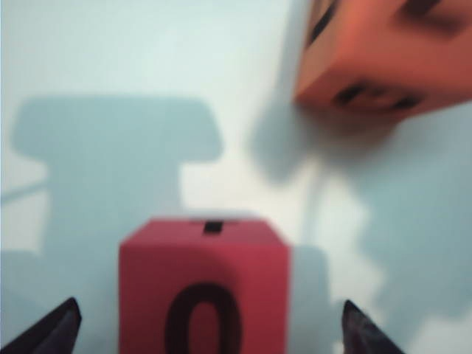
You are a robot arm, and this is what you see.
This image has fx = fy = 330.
<question>If a sideways scanning beam hits the orange block located at <382, 58> after the red block located at <203, 284>, is it travelling toward the right or left?</question>
<answer>right</answer>
<question>To stack the orange block located at <382, 58> on top of the red block located at <203, 284>, which way across the picture must the orange block located at <382, 58> be moved, left or right?</question>
<answer>left</answer>
